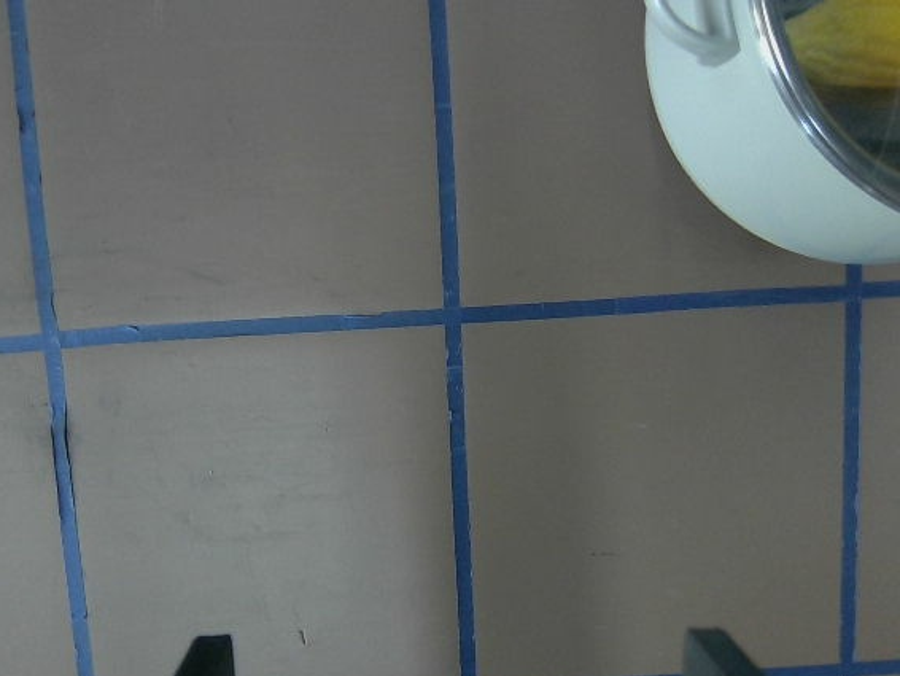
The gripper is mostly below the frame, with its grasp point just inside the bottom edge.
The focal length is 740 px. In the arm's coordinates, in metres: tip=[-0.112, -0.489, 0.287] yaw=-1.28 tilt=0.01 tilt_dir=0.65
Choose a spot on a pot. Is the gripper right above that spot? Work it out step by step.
Pot: pixel (789, 147)
Where the gripper would land: (418, 433)
Offset right in the picture ≈ 0.155 m
Offset up in the picture ≈ 0.141 m
Picture right, in the arm's axes = (cos(yaw), sin(yaw)) = (cos(-1.28), sin(-1.28)) = (0.287, -0.958)
Picture up, in the arm's axes = (-sin(yaw), cos(yaw)) = (0.958, 0.287)
Move = offset right × picture right + offset up × picture up = 0.155 × (0.287, -0.958) + 0.141 × (0.958, 0.287) = (0.180, -0.108) m
New position = tip + move = (-0.112, -0.489) + (0.180, -0.108) = (0.068, -0.597) m
Distance to move = √(0.180² + (-0.108)²) = 0.210 m
Lined up (within 0.02 m)? 0.210 ≥ 0.02, so no
